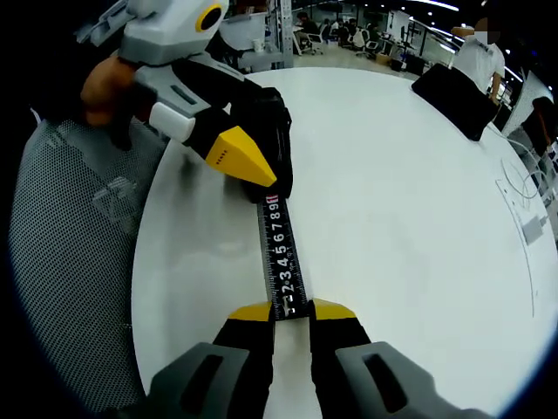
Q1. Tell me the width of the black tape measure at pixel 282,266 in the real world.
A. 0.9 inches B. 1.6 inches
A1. A. 0.9 inches

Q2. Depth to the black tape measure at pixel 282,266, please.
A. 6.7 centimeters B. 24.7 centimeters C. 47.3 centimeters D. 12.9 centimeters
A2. D. 12.9 centimeters

